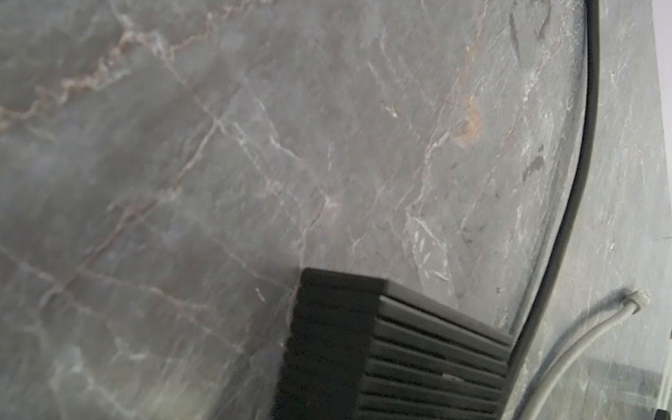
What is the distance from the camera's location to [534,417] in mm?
202

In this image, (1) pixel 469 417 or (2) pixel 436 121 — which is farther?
(2) pixel 436 121

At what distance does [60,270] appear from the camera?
2.83 inches

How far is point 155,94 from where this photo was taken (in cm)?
8.6

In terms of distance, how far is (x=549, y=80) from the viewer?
8.91 inches

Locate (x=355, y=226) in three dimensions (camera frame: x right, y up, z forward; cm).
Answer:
(0.5, -0.5, 12.5)

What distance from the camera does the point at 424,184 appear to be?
14.9 cm

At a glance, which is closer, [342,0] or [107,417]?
[107,417]

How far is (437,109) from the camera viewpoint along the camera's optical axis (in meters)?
0.156

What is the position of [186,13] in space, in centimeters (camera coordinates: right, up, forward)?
(-3.1, 3.7, 9.1)

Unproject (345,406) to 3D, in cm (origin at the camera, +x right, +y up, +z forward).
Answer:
(0.2, -3.8, 8.5)

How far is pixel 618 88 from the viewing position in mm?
317

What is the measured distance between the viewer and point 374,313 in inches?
3.52

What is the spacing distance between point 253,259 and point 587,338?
9.57 inches

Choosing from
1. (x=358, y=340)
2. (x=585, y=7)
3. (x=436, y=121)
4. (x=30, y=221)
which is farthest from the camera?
(x=585, y=7)

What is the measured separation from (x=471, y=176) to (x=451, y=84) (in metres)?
0.033

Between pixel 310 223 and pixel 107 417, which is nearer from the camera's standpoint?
pixel 107 417

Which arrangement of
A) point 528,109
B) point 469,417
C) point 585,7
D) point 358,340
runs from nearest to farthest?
1. point 358,340
2. point 469,417
3. point 528,109
4. point 585,7

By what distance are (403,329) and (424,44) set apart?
0.095 meters

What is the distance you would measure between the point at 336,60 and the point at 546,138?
14.5cm

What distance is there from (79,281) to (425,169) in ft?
0.360

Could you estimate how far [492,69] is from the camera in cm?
18.4

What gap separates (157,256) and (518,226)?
0.547 feet
